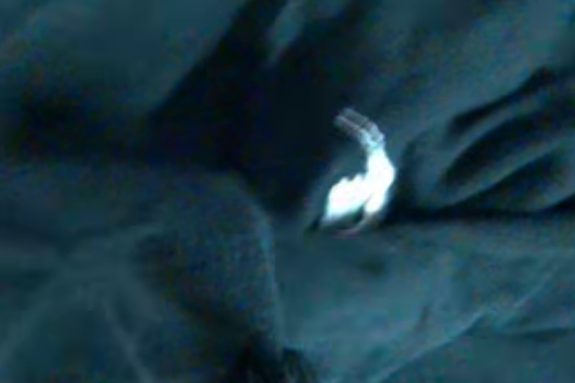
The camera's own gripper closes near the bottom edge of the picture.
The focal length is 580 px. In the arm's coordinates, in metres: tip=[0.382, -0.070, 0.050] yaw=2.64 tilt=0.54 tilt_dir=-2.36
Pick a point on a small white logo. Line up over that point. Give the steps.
Small white logo: pixel (355, 186)
Going straight down, the gripper lands at: (237, 317)
Gap right in the image: about 0.029 m
Gap up in the image: about 0.034 m
Image right, in the arm's axes = (cos(yaw), sin(yaw)) = (cos(2.64), sin(2.64)) = (-0.877, 0.481)
Image up, in the arm's axes = (-sin(yaw), cos(yaw)) = (-0.481, -0.877)
Move = gap right * image right + gap up * image up = 0.029 * (-0.877, 0.481) + 0.034 * (-0.481, -0.877) = (-0.042, -0.016) m
New position = tip + move = (0.382, -0.070) + (-0.042, -0.016) = (0.340, -0.086) m
Length of the move = sqrt((-0.042)^2 + (-0.016)^2) = 0.045 m
Lined up already (within 0.02 m)? 0.045 >= 0.02, so no
